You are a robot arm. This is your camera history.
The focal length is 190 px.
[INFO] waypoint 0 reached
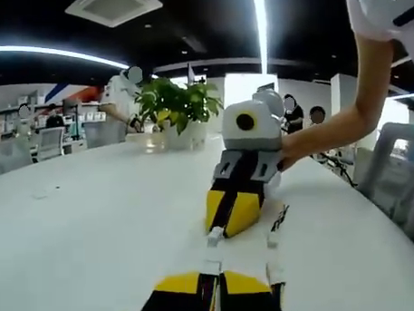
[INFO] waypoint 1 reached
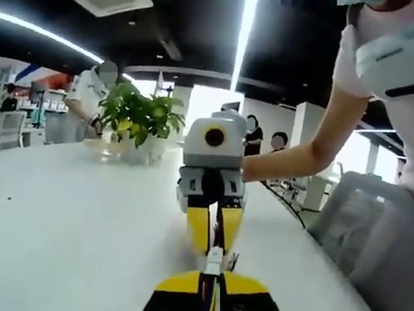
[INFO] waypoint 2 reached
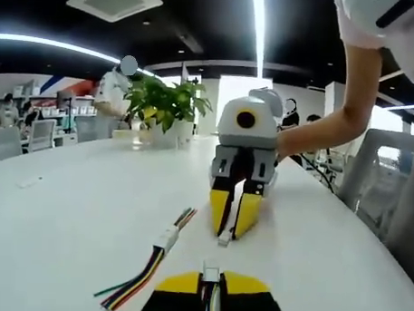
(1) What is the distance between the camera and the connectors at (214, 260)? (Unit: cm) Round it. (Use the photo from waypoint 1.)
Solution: About 12 cm
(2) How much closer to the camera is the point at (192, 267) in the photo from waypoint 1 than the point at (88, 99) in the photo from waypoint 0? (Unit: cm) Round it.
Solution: 488 cm
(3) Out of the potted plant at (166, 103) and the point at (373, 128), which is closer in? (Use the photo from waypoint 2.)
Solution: The point at (373, 128)
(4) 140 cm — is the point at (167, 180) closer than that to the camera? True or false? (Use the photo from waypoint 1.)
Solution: True
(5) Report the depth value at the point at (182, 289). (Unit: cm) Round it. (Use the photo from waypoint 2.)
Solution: About 8 cm
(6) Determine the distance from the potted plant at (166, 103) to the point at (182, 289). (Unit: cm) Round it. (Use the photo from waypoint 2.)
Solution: About 74 cm
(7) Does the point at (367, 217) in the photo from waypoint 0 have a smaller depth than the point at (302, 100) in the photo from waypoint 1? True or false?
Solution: True
